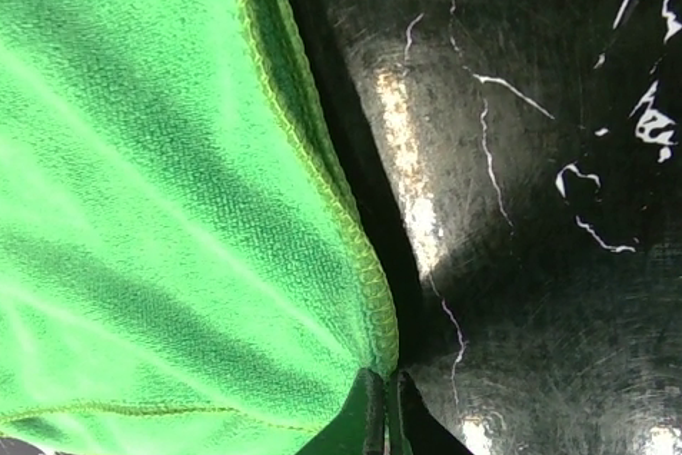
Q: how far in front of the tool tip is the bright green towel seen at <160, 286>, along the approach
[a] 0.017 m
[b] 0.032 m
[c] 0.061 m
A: b
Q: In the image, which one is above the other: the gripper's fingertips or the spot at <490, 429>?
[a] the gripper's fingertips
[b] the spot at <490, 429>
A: a
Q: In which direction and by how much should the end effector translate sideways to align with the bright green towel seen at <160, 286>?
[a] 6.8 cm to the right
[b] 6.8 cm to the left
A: b
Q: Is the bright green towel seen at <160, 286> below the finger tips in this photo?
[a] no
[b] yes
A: a
